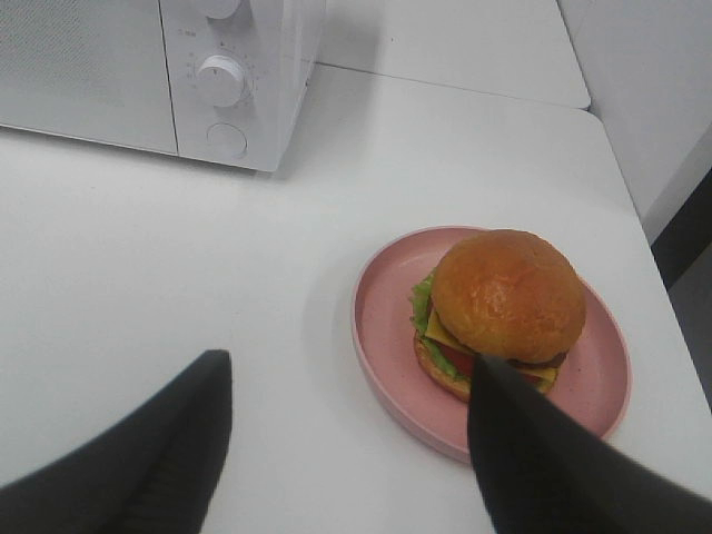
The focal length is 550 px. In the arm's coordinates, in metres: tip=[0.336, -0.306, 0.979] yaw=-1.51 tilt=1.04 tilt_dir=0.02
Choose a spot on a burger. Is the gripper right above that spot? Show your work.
Burger: at (506, 294)
Where the gripper would land: below the picture
Offset right in the picture ≈ 0.102 m
Offset up in the picture ≈ 0.129 m
Picture right, in the arm's axes = (cos(yaw), sin(yaw)) = (cos(-1.51), sin(-1.51)) = (0.061, -0.998)
Picture up, in the arm's axes = (-sin(yaw), cos(yaw)) = (0.998, 0.061)
Move = offset right × picture right + offset up × picture up = 0.102 × (0.061, -0.998) + 0.129 × (0.998, 0.061) = (0.135, -0.094) m
Target = tip + move = (0.336, -0.306) + (0.135, -0.094) = (0.471, -0.400) m
Length of the move = √(0.135² + (-0.094)²) = 0.165 m
Lined up (within 0.02 m)? 0.165 ≥ 0.02, so no
